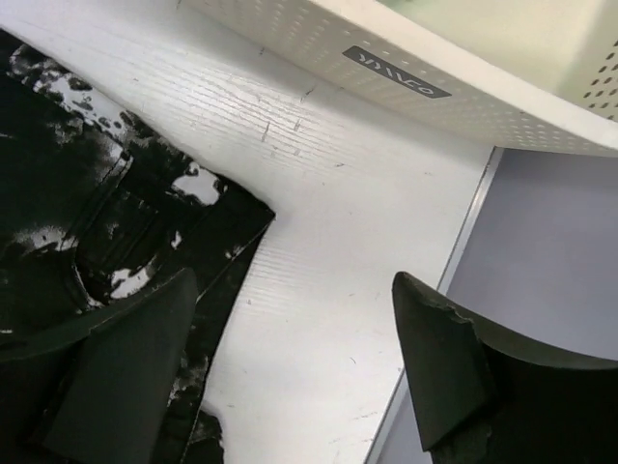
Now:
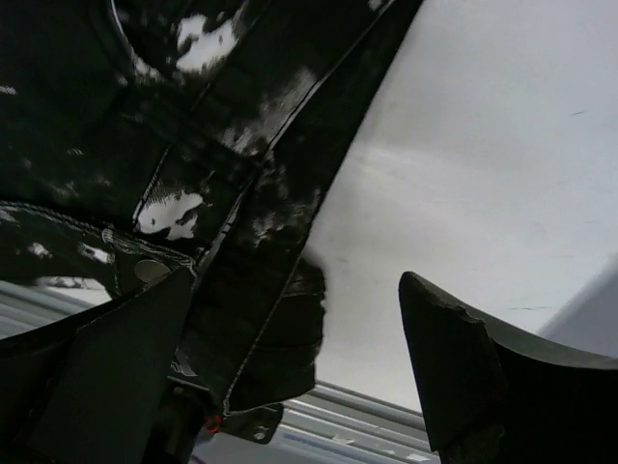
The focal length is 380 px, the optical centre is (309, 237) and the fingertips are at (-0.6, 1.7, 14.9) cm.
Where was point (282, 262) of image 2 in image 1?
[188, 413]
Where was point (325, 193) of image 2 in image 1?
[212, 358]
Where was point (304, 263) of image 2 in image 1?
[203, 413]
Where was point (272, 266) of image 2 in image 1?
[181, 417]
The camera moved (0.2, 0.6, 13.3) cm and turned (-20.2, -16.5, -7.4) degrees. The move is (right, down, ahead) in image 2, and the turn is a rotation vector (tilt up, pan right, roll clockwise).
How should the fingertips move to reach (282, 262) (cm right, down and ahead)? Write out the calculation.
In image 1: (188, 413)
Lens distortion: too large to triangulate
Depth by eye ≈ 20.6 cm
Right of the camera = (x - centre x) · depth / focal length = (282 - 309) · 20.6 / 380 = -1.5 cm
Down from the camera = (y - centre y) · depth / focal length = (262 - 237) · 20.6 / 380 = 1.4 cm
Offset = (right, down, depth) - fingertips = (-1.5, 1.4, 20.6) - (-0.6, 1.7, 14.9) = (-0.9, -0.3, 5.7) cm
Would the fingertips close on that exact spot? no
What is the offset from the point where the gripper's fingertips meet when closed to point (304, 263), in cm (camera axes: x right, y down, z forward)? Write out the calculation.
In image 1: (203, 413)
Lens distortion: small
Corrected for the turn = (203, 413) rotated by (20.2, 16.5, 7.4) degrees = (309, 257)
Shift in y = 257 - 263 = -6 px, too small to triangulate
Depth by eye ≈ 24.6 cm
Right of the camera = (x - centre x) · depth / focal length = (304 - 309) · 24.6 / 380 = -0.3 cm
Down from the camera = (y - centre y) · depth / focal length = (263 - 237) · 24.6 / 380 = 1.7 cm
Offset = (right, down, depth) - fingertips = (-0.3, 1.7, 24.6) - (-0.6, 1.7, 14.9) = (0.3, 0.0, 9.7) cm
Would the fingertips close on that exact spot? no
